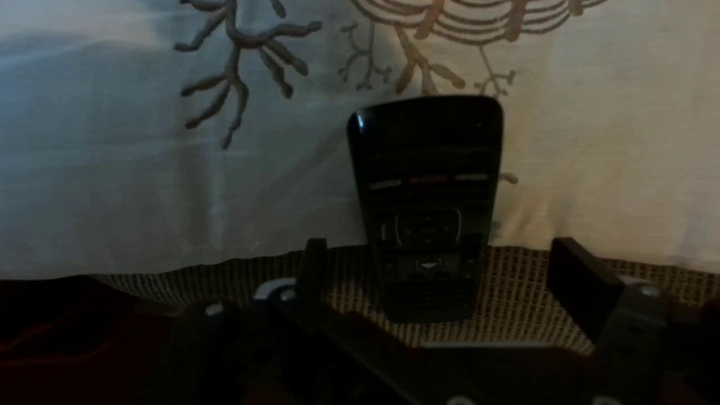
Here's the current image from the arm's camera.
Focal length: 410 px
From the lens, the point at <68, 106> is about 6 inches away.
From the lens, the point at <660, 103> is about 7 inches away.
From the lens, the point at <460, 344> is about 11 inches away.
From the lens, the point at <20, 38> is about 7 inches away.
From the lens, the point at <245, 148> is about 7 inches away.
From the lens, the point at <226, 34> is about 6 inches away.
